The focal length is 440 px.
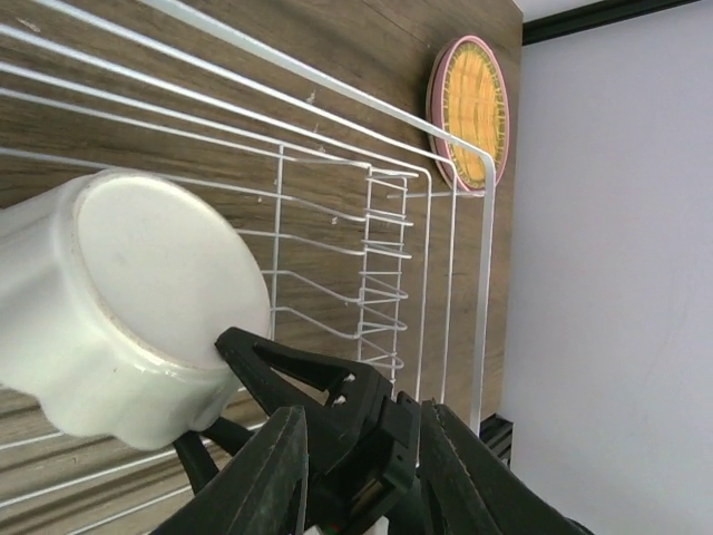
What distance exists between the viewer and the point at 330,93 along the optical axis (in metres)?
0.41

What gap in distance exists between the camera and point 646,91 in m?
0.69

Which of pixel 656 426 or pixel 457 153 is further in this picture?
pixel 656 426

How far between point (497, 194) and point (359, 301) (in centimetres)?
38.3

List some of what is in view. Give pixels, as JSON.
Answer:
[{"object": "rack", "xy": [456, 158]}]

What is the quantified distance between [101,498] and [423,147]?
46.6 centimetres

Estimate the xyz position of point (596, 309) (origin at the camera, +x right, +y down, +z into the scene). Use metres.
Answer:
(0.404, 0.065, 0.744)

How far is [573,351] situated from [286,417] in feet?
2.61

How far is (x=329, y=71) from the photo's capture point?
1.336 feet

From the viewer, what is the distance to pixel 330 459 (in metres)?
0.17

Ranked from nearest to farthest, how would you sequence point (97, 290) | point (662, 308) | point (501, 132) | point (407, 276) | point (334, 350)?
point (97, 290), point (334, 350), point (407, 276), point (501, 132), point (662, 308)

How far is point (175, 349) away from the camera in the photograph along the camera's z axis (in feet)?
0.59

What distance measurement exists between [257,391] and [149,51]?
0.24 metres

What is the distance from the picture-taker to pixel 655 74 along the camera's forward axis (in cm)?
68.7

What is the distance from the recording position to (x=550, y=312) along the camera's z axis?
78.9 centimetres

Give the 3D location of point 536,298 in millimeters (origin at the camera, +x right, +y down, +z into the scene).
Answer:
(324, 50, 805)

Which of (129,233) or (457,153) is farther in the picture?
(457,153)

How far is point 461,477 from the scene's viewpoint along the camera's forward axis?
62mm
